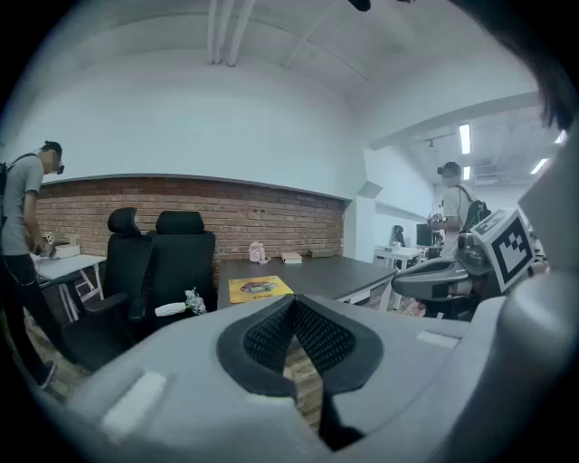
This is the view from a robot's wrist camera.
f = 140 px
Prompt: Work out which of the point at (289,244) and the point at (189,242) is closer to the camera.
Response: point at (189,242)

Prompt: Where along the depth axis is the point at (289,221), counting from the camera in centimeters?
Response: 136

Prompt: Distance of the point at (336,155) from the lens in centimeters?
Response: 145

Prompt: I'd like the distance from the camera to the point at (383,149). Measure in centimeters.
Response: 200

